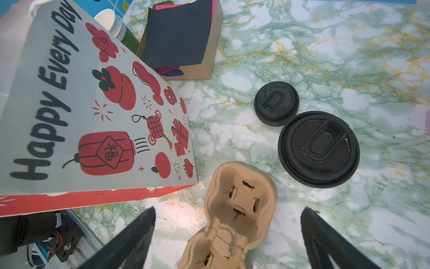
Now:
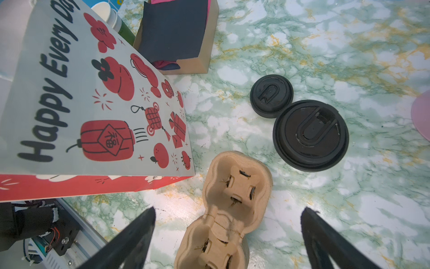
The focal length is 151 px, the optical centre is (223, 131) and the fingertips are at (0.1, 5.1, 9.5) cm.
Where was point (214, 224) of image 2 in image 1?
[216, 238]
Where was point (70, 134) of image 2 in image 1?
[67, 148]
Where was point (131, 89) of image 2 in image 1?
[132, 98]
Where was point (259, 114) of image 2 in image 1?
[263, 122]
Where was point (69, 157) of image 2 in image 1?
[65, 173]
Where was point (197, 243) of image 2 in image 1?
[199, 257]
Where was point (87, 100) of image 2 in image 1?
[86, 112]
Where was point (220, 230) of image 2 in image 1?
[222, 244]
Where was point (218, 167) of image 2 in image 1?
[220, 178]
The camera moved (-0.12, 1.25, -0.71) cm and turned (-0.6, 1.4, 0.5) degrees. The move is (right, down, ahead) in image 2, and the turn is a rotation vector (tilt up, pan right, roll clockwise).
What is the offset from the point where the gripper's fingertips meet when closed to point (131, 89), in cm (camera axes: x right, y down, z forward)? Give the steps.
Same point in image 1: (132, 98)
Lens distortion: small
Corrected for the turn = (132, 98) rotated by (0.6, -1.4, -0.5) degrees = (126, 97)
Shift in y = 97 - 89 = 8 px, too small to triangulate
Depth by eye ≈ 21.9 cm
Right of the camera ≈ -13.5 cm
Down from the camera ≈ -5.8 cm
Offset = (right, down, depth) - fingertips = (-13.5, -5.8, 21.9) - (0.1, 5.1, 9.5) = (-13.6, -10.9, 12.4) cm
Would the fingertips close on that exact spot? no
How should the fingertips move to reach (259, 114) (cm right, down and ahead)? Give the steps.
Same point in image 1: (263, 122)
Lens distortion: small
Corrected for the turn = (263, 122) rotated by (0.6, -1.4, -0.5) degrees = (259, 120)
Shift in y = 120 - 114 = 6 px, too small to triangulate
Depth by eye ≈ 32.6 cm
Right of the camera ≈ 7.7 cm
Down from the camera ≈ -3.5 cm
Offset = (right, down, depth) - fingertips = (7.7, -3.5, 32.6) - (0.1, 5.1, 9.5) = (7.6, -8.6, 23.1) cm
Would the fingertips close on that exact spot? no
